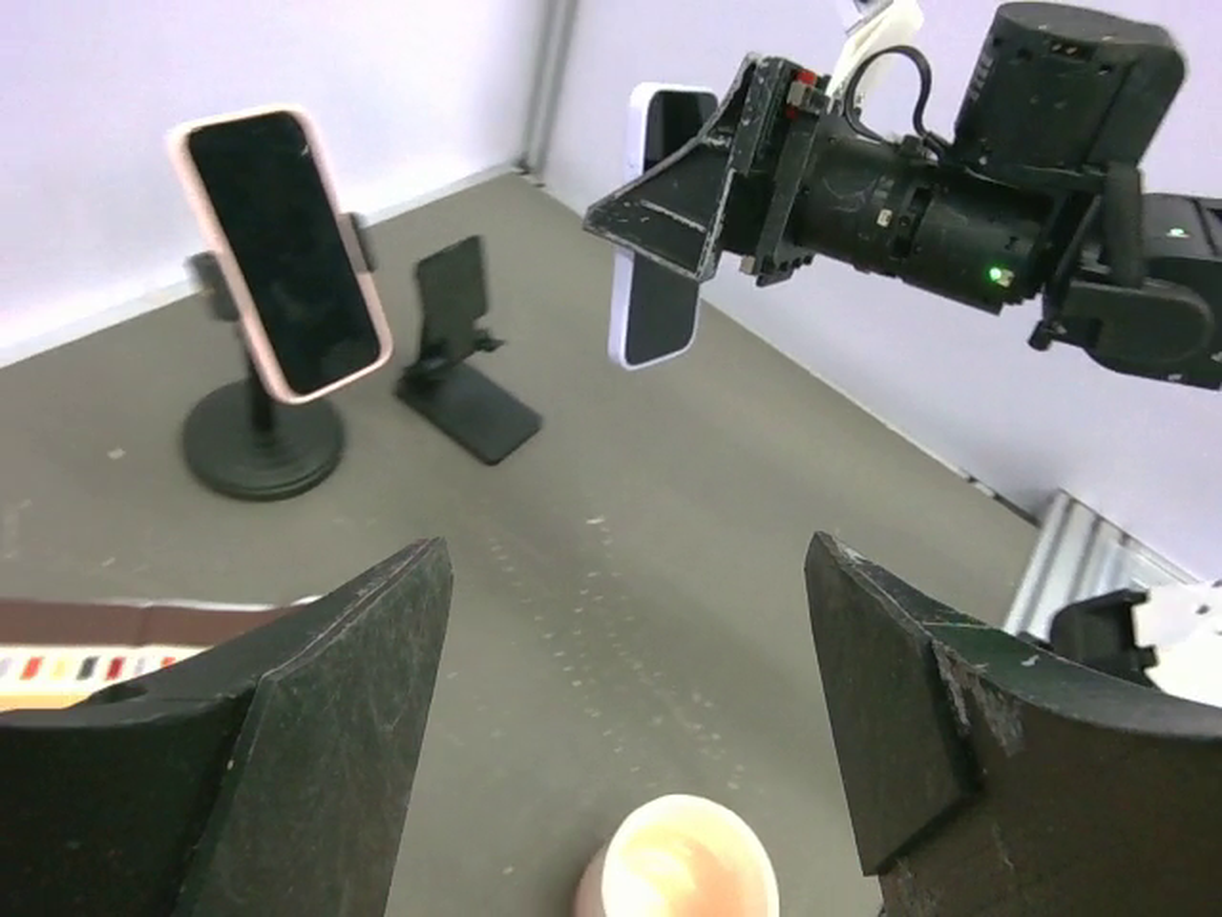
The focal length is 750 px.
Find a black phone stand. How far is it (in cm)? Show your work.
Pixel: (443, 386)
Edges: (420, 262), (489, 465)
Span in the image = sqrt((489 - 420)^2 + (465 - 262)^2) = 214 px
Actual span ≈ 16.7 cm
Depth = focal length * actual span / span in the image = 750 * 16.7 / 214 = 58.5 cm
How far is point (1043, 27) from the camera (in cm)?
26.9
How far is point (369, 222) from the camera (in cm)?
76.6
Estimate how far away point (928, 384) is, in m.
0.795
